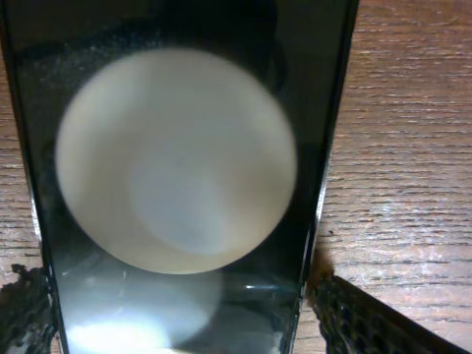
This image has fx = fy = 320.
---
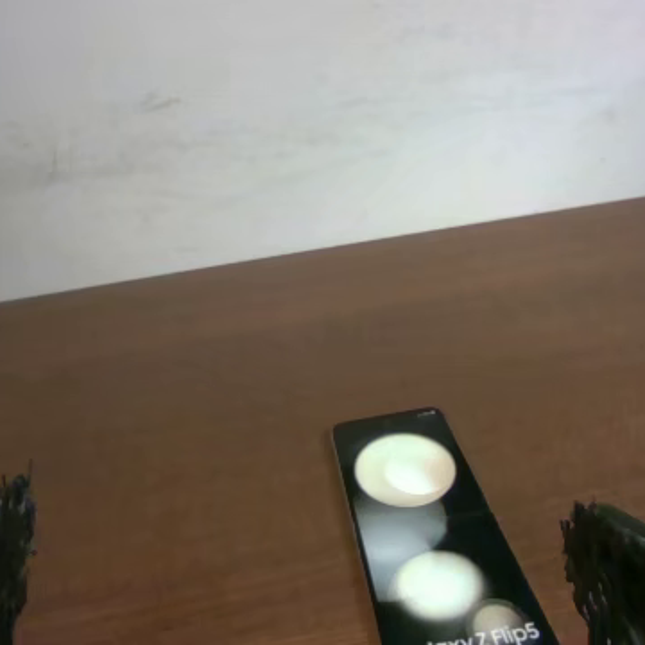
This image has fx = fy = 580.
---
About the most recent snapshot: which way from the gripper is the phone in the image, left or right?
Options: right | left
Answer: right
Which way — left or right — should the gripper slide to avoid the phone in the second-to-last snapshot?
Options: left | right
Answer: right
